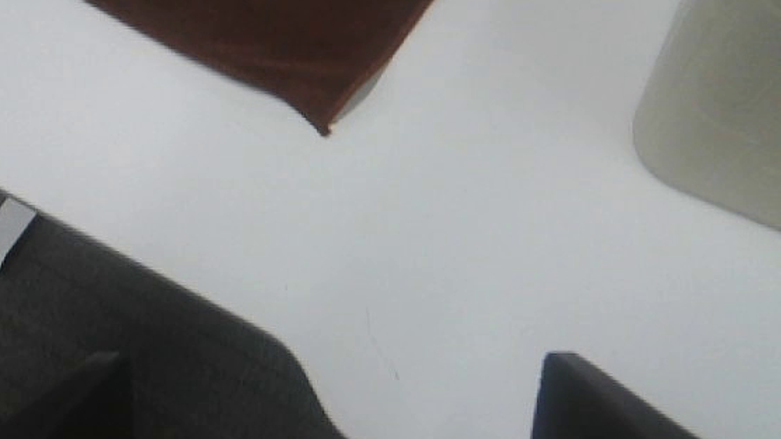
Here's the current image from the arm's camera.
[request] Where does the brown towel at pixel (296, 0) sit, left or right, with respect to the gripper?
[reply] I'd say left.
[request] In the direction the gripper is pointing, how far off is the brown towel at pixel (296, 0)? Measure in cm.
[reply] 31.4 cm forward.
